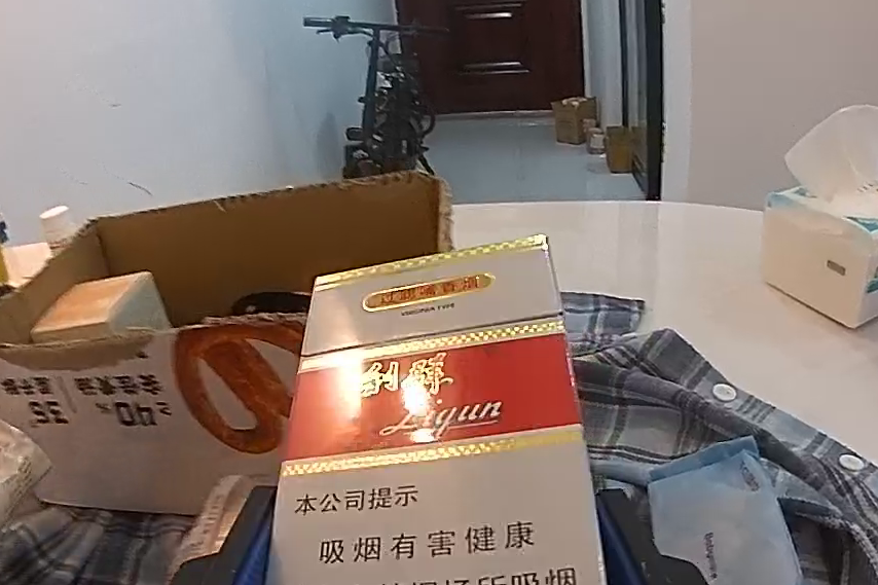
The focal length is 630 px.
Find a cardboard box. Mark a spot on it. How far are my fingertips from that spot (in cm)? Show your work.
Where the fingertips would meet: at (436, 511), depth: about 12.9 cm
Cardboard box: at (436, 529), depth: about 9.7 cm
Ahead = object depth - fingertip depth = 9.7 - 12.9 = -3.2 cm
Right of the fingertips: about 0.0 cm
Down from the fingertips: about -0.6 cm
Straight-line distance = sqrt(ahead^2 + right^2 + down^2) = sqrt((-3.2)^2 + 0.0^2 + (-0.6)^2) = 3.3 cm
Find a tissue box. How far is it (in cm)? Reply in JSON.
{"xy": [853, 256], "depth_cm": 31.7}
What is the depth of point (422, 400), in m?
0.115
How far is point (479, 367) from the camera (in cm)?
11.8
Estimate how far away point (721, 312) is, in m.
0.370
